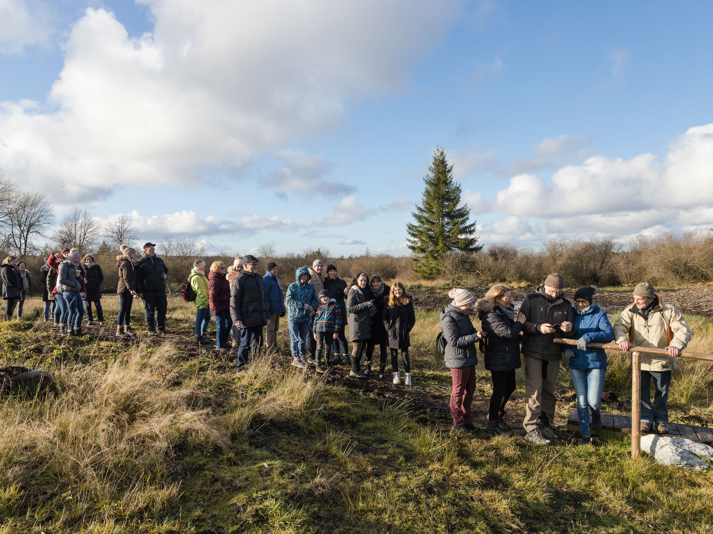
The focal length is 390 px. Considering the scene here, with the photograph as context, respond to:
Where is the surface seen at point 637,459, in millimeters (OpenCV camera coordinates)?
(3092, 2125, 4423)

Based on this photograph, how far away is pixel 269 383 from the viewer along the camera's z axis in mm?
5345

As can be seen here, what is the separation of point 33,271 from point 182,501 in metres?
33.0

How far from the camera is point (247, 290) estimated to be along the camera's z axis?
6.07 m

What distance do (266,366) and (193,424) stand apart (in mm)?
1717

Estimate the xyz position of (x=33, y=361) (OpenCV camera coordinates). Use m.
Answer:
(-4.23, 1.24, 5.08)

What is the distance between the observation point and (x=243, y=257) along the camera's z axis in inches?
254

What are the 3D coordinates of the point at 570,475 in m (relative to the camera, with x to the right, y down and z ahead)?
(2.26, 2.20, 4.21)

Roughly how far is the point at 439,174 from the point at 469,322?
30.1m

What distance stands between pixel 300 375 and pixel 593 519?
3490mm

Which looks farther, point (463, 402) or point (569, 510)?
point (463, 402)

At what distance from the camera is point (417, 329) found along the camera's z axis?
11.2 meters

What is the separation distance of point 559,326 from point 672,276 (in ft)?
89.6

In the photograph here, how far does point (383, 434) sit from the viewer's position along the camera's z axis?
15.5 ft

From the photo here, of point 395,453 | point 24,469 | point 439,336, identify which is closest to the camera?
point 24,469

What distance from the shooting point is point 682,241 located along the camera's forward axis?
2575cm

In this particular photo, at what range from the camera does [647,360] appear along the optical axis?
4998mm

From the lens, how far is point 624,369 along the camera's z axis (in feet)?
24.6

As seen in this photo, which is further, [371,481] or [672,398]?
[672,398]

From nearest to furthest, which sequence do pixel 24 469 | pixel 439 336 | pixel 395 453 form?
pixel 24 469
pixel 395 453
pixel 439 336

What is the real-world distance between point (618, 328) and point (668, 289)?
23062mm

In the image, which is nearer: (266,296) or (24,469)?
(24,469)

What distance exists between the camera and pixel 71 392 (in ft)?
13.8
